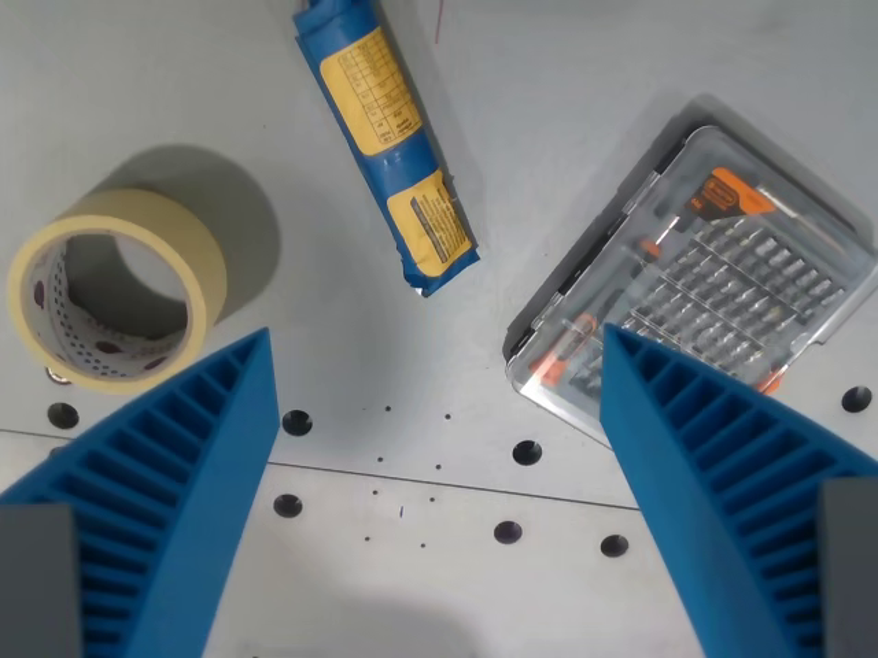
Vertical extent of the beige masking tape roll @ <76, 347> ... 5.3 cm.
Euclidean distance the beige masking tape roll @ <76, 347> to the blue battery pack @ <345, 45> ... 20.8 cm.
